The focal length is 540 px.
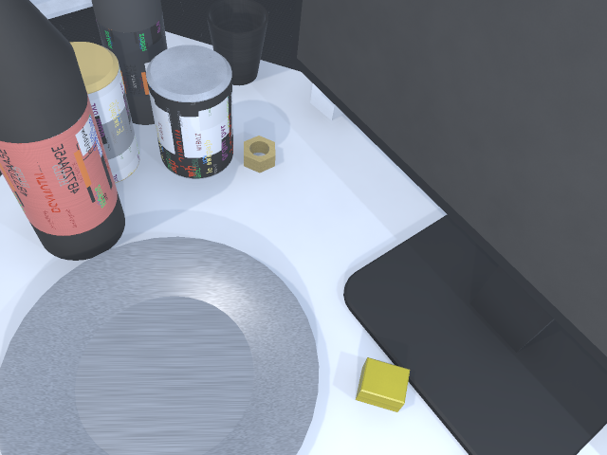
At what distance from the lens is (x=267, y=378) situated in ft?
1.401

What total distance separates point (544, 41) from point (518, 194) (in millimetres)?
104

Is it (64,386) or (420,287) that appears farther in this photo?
(420,287)

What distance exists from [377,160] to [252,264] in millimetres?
195

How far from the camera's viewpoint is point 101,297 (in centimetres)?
45.0

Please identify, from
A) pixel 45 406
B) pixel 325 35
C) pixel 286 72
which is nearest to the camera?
pixel 45 406

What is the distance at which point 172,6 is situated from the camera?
1734 millimetres

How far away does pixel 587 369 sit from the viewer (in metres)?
0.455

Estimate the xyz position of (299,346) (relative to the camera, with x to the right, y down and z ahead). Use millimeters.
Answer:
(-3, 96, 435)

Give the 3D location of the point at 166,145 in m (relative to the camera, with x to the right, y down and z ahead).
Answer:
(-0.129, -0.077, 0.510)

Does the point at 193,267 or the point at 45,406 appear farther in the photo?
the point at 193,267

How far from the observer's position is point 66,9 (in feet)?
5.427

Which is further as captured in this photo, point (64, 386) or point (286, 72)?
point (286, 72)

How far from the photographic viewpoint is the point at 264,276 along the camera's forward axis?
0.467m

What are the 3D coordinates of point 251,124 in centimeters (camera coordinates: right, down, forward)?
(-5.7, -11.3, 59.3)

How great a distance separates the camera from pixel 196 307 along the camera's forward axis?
0.460m

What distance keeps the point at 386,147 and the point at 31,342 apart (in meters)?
0.324

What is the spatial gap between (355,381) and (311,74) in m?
0.277

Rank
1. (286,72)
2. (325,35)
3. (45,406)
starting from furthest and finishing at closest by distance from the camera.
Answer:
(286,72) → (325,35) → (45,406)

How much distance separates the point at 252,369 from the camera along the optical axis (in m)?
0.434

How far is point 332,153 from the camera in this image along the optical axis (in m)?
0.581

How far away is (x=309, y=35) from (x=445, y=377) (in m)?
0.313

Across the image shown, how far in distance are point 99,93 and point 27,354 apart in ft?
0.697
